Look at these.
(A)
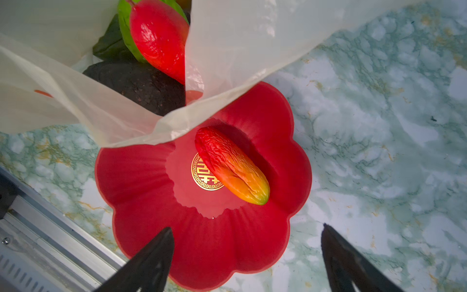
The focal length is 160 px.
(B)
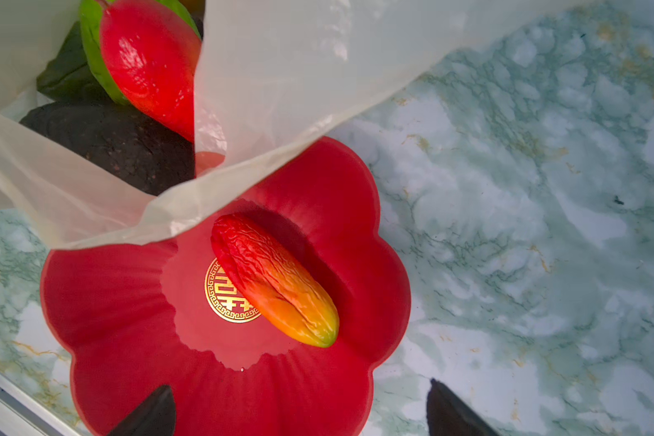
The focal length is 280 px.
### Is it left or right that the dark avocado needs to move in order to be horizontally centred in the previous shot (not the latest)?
Right.

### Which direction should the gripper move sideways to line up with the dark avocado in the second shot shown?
Left.

